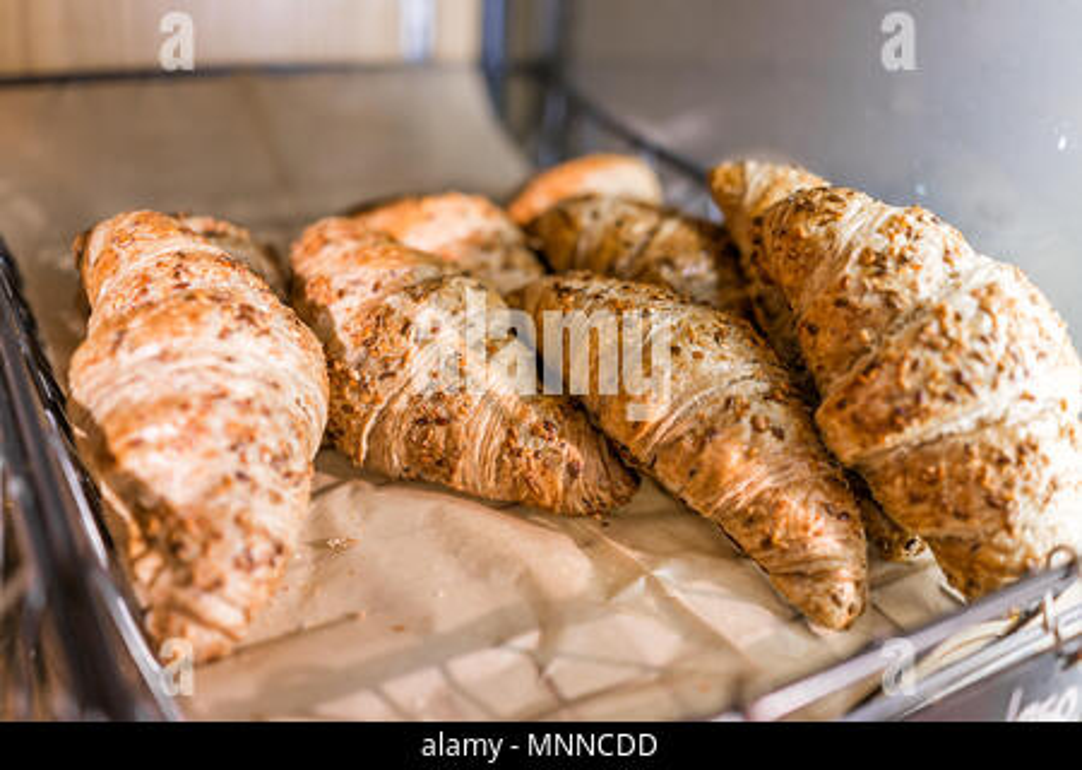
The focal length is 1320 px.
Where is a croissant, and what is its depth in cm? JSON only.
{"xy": [195, 419], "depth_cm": 38.9}
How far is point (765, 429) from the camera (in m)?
0.427
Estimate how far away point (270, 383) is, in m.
0.412
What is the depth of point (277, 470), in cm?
40.0
